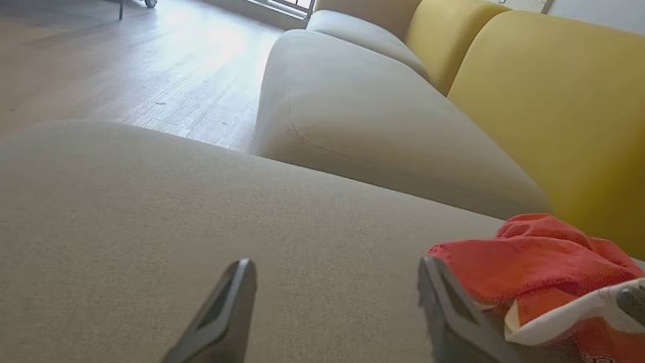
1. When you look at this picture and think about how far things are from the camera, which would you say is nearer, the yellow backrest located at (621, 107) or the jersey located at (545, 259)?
jersey
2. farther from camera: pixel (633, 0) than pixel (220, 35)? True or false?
False.
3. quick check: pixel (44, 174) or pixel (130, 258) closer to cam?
pixel (130, 258)
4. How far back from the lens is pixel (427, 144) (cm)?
79.4
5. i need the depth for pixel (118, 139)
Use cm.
42.6
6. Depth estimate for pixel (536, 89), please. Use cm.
109.7
